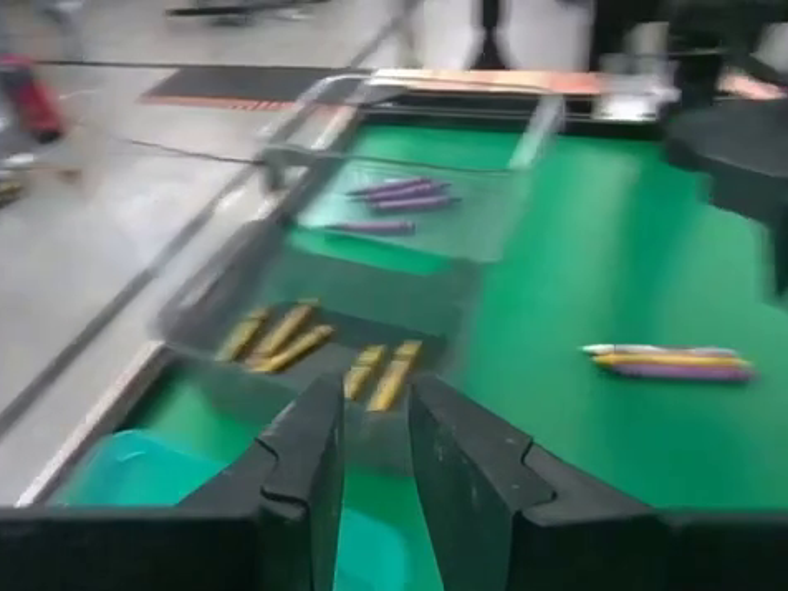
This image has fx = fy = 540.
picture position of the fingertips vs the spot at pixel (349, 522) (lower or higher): higher
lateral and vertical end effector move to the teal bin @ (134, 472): left 13.1 cm, then down 15.6 cm
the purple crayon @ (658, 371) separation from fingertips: 32.9 cm
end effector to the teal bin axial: 17.8 cm
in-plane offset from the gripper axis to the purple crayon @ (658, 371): right 21.1 cm, then down 11.1 cm
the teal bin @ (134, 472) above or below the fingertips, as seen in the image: below
